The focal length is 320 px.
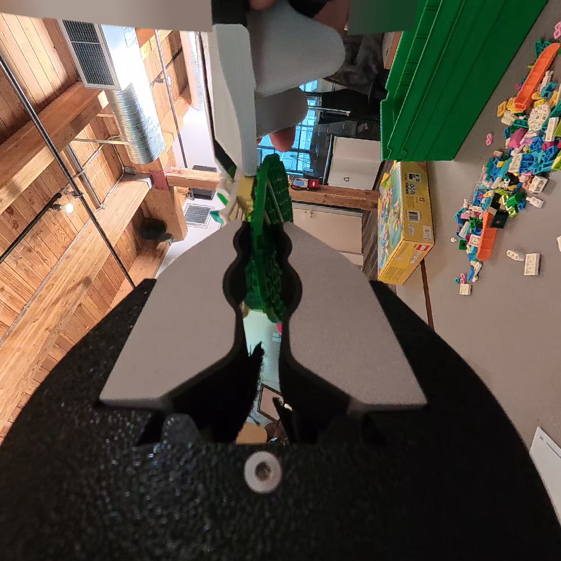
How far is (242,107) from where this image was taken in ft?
0.392

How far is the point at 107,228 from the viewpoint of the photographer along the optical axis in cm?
349.9

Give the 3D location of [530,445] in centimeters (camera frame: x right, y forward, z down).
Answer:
(25.2, 36.6, 16.4)

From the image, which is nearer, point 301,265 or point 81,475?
point 81,475

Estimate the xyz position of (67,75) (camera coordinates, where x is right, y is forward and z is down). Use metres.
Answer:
(-2.061, 2.765, -1.989)

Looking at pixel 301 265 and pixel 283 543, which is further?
pixel 301 265

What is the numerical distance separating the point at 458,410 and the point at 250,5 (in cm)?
15.1

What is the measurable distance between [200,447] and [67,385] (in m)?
0.033

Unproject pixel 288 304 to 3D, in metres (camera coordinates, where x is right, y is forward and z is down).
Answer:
(0.002, 0.107, 0.007)

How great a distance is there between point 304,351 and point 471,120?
2.077 feet

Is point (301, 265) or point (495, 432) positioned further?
point (301, 265)

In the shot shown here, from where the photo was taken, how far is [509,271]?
42.4cm

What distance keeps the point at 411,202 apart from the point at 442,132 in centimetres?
16.6

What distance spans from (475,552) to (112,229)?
4.020 metres

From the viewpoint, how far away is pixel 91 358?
7.0cm

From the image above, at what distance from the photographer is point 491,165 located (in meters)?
0.462

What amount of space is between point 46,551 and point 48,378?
0.033 metres

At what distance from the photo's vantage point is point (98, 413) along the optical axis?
0.062 m

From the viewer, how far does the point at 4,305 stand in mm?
2683

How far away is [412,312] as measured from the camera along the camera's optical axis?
3.46 inches

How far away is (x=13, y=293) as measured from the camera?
273.7cm
